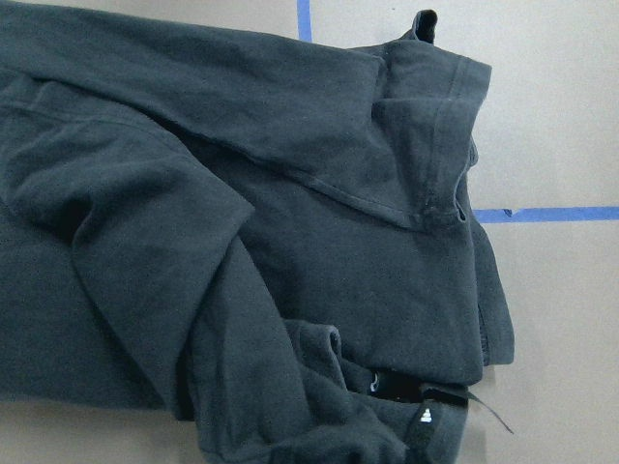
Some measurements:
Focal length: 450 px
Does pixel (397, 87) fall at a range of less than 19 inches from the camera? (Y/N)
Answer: Y
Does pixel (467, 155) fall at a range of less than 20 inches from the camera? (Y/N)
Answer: Y
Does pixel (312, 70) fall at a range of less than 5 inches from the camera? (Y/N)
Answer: N
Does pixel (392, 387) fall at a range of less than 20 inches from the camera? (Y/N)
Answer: Y
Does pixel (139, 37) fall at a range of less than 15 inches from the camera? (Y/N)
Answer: Y
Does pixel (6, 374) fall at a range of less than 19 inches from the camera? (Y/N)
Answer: Y
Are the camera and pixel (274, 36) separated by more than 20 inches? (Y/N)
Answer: N
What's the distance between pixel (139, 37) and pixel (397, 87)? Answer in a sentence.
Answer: The straight-line distance between pixel (139, 37) and pixel (397, 87) is 6.5 inches.
